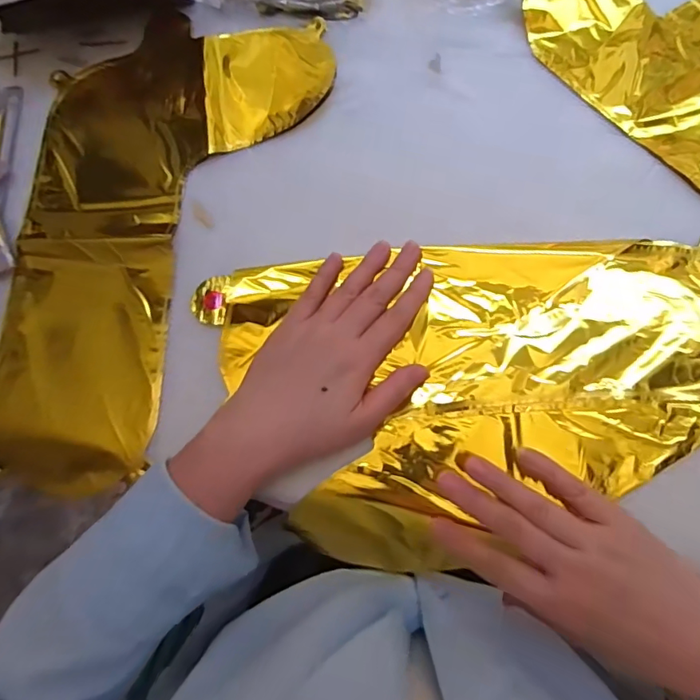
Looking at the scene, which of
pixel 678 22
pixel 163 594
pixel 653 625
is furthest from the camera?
pixel 678 22

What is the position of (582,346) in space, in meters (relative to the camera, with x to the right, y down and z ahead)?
(0.174, -0.003, 0.344)

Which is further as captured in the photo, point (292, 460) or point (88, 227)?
point (88, 227)

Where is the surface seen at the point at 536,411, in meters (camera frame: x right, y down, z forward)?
(0.136, 0.043, 0.343)

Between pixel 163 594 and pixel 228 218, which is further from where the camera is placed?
pixel 228 218

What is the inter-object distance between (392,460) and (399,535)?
0.082 m

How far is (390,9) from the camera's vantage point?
15.77 inches

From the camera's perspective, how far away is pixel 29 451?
0.395m

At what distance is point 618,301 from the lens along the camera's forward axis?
34.5 centimetres

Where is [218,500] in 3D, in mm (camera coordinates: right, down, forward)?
(-79, 91, 334)

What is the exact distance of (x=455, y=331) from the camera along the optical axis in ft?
1.175

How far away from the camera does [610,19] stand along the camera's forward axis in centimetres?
37.3

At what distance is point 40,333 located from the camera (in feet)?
1.315

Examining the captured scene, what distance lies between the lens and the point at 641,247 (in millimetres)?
345

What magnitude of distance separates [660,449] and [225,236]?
36.5 cm

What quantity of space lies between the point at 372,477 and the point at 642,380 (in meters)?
0.206

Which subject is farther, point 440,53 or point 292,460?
point 440,53

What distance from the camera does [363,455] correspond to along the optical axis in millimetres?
356

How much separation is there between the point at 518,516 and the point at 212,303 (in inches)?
10.29

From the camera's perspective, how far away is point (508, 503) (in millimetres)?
301

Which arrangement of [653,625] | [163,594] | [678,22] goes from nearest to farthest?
[653,625] < [163,594] < [678,22]

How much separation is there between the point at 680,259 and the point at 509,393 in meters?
0.171
